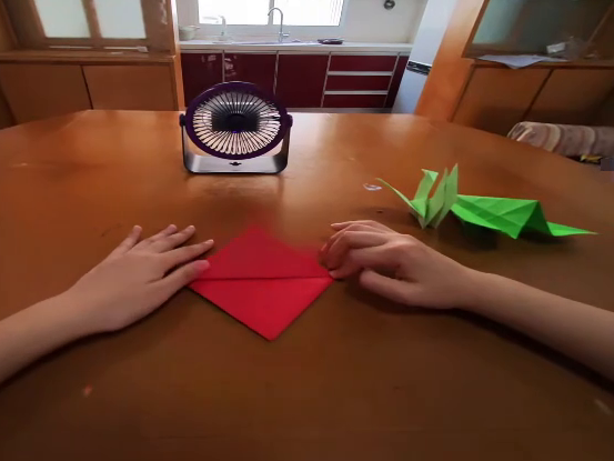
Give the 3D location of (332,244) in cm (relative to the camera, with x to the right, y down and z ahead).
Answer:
(2.3, 1.6, 35.7)

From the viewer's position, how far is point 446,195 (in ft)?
1.373

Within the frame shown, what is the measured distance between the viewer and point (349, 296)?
1.120 feet

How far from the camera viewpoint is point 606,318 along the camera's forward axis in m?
0.301

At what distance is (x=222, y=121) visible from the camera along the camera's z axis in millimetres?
469

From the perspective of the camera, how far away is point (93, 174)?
48.2 centimetres

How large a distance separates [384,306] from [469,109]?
1.861 metres

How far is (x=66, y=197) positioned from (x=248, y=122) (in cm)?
28.8

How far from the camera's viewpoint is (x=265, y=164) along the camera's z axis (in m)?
0.559

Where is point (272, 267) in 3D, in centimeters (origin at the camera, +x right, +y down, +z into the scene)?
(-3.5, 4.5, 35.1)

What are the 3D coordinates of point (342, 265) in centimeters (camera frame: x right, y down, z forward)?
(3.1, 4.0, 35.3)

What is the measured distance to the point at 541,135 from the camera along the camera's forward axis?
1.578 meters

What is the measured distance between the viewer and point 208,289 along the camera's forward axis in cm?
31.8

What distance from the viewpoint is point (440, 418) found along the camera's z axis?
27.1 cm

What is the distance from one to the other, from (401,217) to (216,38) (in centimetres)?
316.0
